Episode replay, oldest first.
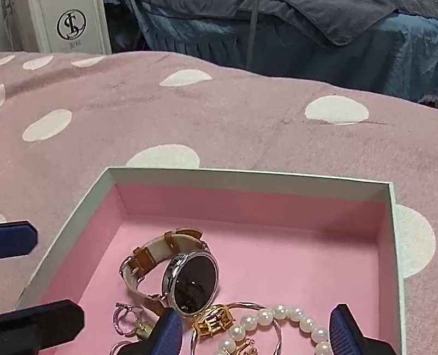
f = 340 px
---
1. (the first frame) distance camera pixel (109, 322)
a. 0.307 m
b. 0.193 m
b
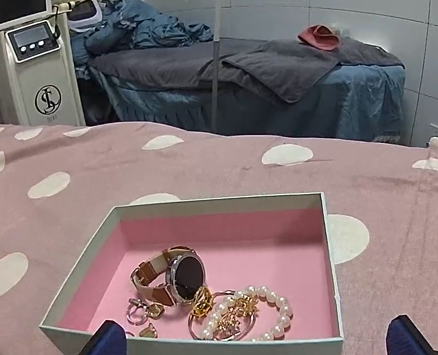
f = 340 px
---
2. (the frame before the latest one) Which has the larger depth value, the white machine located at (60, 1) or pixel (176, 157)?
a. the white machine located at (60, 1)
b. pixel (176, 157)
a
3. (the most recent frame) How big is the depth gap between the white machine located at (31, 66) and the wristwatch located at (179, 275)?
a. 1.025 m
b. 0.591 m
a
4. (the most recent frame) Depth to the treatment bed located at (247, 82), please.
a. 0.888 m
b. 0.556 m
a
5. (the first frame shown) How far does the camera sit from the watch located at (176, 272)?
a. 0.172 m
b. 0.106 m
a
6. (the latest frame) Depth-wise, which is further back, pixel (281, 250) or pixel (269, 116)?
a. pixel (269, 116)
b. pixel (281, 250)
a
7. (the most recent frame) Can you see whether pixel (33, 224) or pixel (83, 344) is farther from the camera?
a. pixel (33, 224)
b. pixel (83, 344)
a
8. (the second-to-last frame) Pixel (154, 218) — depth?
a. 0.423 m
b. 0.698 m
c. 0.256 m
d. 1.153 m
c
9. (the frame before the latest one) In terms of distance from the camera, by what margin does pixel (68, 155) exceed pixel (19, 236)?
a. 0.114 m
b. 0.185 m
b
